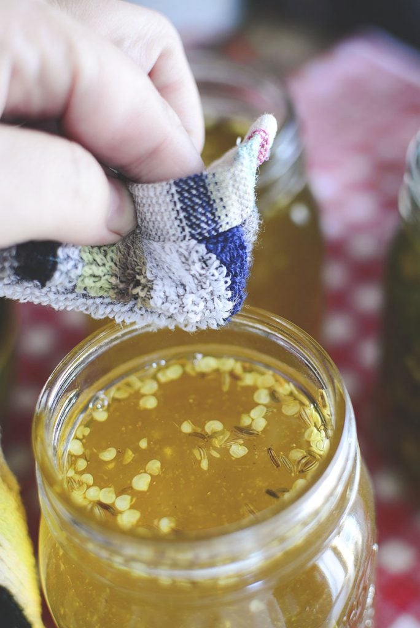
- Less than 200 millimeters between the lens and the spot at (139, 17)?
[1] No
[2] Yes
- 1
- Can you tell how far the jar rim is from the camera?
[1] 82 millimeters
[2] 43 millimeters
[3] 303 millimeters
[4] 157 millimeters
- 3
- Does the spot at (39, 39) appear closer to the camera than the blurred jar seen at (276, 188) in this picture?
[1] No
[2] Yes
- 2
- How far away from the viewer does the spot at (286, 478) sit?
[1] 956 millimeters
[2] 345 millimeters
[3] 207 millimeters
[4] 574 millimeters
- 2
- What's the range from the camera to the spot at (11, 190)?
[1] 158 millimeters
[2] 283 millimeters
- 2
